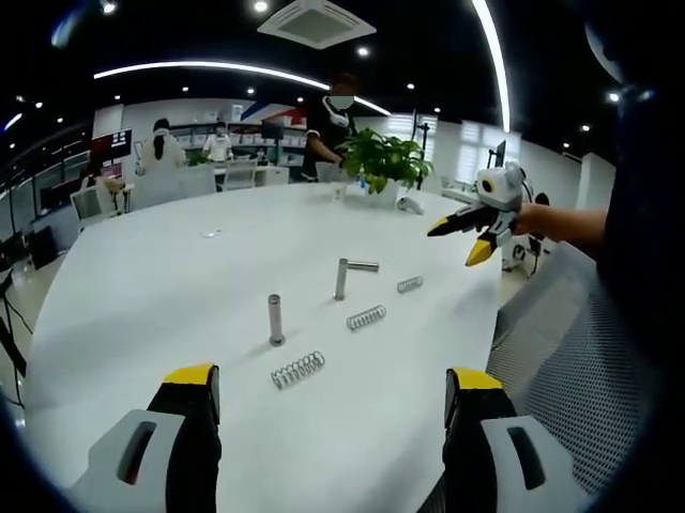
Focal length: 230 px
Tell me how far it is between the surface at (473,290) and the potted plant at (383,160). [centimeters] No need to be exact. roughly 62 centimeters
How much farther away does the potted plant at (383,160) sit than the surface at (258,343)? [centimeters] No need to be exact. roughly 57 centimeters
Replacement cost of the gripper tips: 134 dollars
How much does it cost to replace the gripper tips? 134 dollars
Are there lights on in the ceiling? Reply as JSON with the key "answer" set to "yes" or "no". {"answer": "yes"}
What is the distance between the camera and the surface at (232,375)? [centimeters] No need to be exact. roughly 18 centimeters
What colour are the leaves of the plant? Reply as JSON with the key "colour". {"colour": "green"}
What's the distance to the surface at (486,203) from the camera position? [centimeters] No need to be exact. roughly 33 centimeters
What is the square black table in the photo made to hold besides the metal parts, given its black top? The tabletop is white, not black; it also holds a plant.
